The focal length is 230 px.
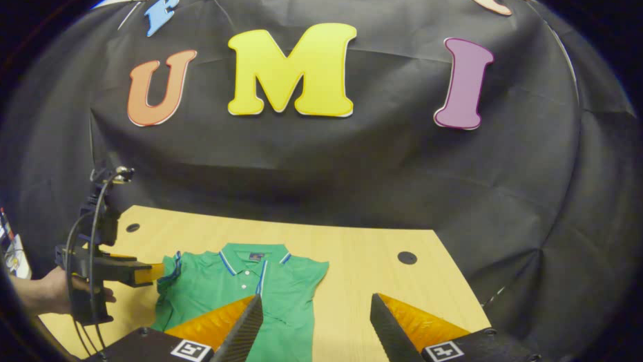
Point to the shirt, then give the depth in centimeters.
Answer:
(285, 323), 30.3 centimeters

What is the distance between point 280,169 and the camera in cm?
60.5

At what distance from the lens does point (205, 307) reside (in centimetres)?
30.0

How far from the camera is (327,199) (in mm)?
634

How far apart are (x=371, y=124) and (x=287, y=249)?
410mm

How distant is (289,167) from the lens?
0.601 meters

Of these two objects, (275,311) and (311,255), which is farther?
(311,255)

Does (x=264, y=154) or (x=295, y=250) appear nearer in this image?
(x=295, y=250)

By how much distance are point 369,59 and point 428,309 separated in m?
0.654

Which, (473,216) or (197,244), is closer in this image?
(197,244)

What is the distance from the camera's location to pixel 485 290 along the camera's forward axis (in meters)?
0.526

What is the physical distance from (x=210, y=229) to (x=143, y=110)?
1.785 feet

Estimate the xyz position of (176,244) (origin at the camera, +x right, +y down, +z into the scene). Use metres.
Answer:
(-0.389, 0.183, 0.475)

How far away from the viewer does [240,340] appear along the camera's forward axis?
0.270ft

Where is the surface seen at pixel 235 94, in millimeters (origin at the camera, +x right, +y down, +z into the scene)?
(-230, -274, 531)

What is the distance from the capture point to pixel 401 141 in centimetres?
54.7

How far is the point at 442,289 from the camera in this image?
0.383 meters

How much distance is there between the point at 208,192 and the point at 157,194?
269 mm
